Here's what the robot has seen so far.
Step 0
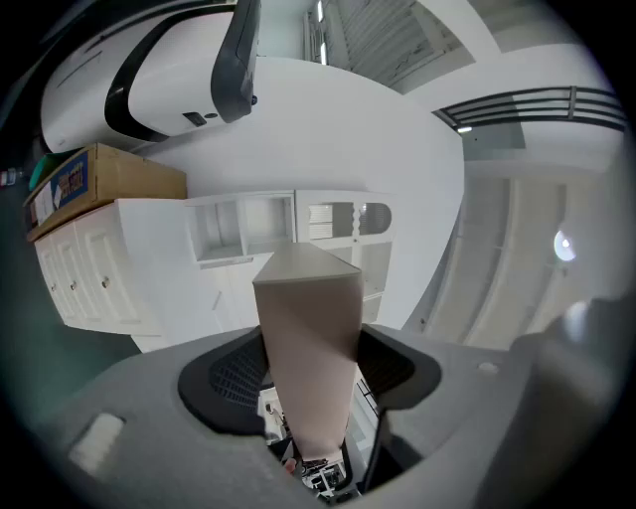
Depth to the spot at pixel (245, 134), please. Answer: 67.6 centimetres
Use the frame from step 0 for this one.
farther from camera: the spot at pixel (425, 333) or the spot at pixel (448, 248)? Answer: the spot at pixel (425, 333)
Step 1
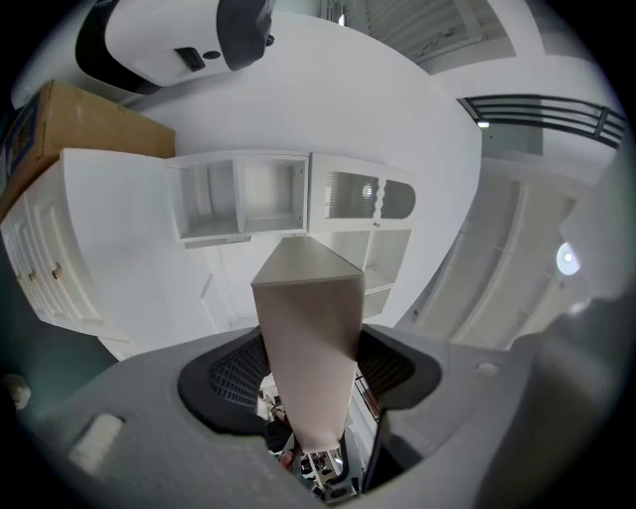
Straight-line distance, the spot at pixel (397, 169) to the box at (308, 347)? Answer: 78.8 centimetres
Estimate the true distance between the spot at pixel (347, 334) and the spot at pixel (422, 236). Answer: 157.5 centimetres
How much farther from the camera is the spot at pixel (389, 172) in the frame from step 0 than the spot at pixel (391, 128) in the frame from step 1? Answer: 32.7 centimetres
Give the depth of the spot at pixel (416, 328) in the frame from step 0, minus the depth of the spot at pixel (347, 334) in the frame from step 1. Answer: 463.2 centimetres
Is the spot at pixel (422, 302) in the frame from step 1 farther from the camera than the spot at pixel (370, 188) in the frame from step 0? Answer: yep
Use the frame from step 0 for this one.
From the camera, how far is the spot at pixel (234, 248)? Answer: 79.3 centimetres
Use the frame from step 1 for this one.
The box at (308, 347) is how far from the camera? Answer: 7.8 centimetres
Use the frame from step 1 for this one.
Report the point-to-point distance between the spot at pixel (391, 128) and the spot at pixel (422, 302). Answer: 586.3 centimetres
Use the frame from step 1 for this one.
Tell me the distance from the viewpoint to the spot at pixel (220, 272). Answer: 77.7 centimetres
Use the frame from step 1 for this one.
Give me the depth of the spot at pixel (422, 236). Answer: 127.2 centimetres
